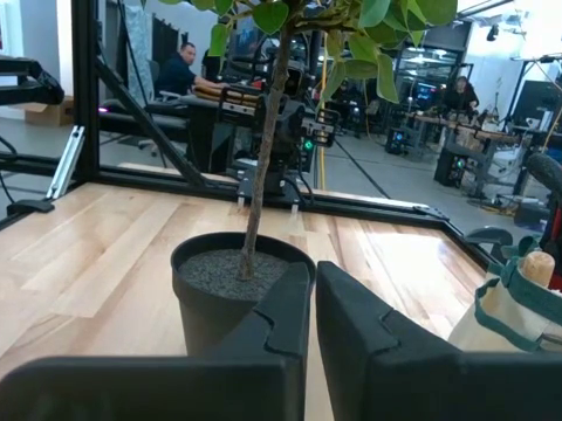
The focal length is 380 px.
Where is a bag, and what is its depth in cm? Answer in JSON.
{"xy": [522, 317], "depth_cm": 25.7}
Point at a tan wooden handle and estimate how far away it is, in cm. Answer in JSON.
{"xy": [539, 263], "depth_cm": 25.1}
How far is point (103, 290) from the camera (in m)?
0.411
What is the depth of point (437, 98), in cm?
555.0
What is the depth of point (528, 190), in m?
4.537
